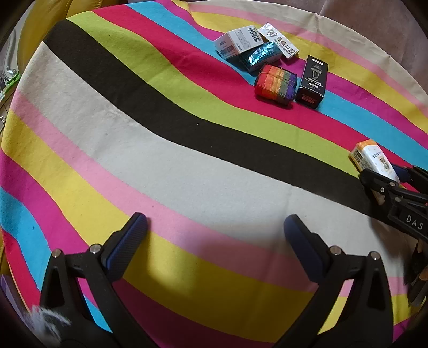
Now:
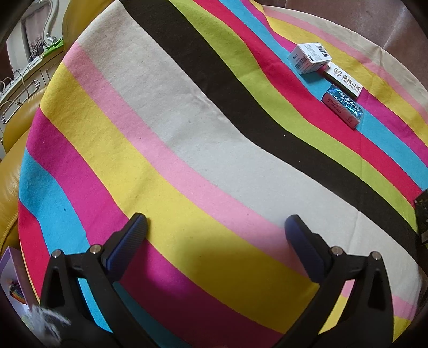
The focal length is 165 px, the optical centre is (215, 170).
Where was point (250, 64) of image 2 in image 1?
[160, 64]
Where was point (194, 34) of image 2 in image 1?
[104, 53]
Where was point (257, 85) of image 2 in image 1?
[167, 82]
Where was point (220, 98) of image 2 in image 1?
[130, 106]
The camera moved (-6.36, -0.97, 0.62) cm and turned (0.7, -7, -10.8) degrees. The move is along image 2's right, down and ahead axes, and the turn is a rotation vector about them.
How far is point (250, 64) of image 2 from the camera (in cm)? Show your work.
In image 1: (160, 64)
Lens distortion: too large to triangulate
Depth by eye ~ 16.2 cm
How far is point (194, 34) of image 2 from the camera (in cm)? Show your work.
In image 1: (104, 53)
Lens distortion: too large to triangulate
Depth by eye ~ 13.2 cm
